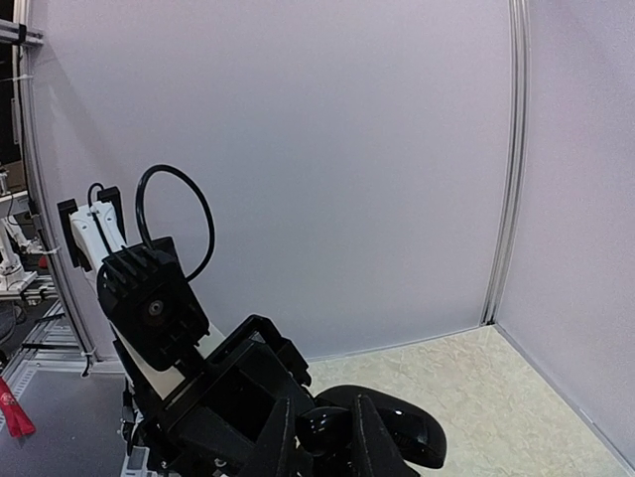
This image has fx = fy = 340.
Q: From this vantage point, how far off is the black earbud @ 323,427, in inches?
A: 3.3 in
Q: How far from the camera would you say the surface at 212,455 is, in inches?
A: 4.8 in
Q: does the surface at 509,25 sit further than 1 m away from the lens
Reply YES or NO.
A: NO
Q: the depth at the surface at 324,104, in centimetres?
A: 57.5 cm
